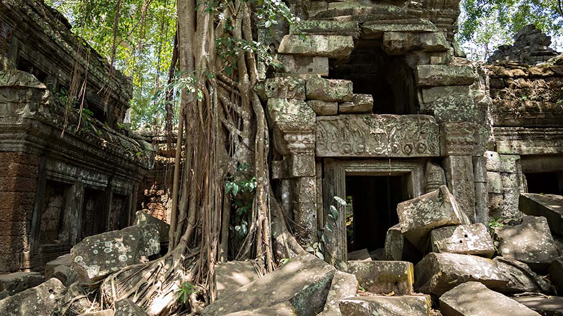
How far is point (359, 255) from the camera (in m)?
5.270
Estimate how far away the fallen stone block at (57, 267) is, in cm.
535.9
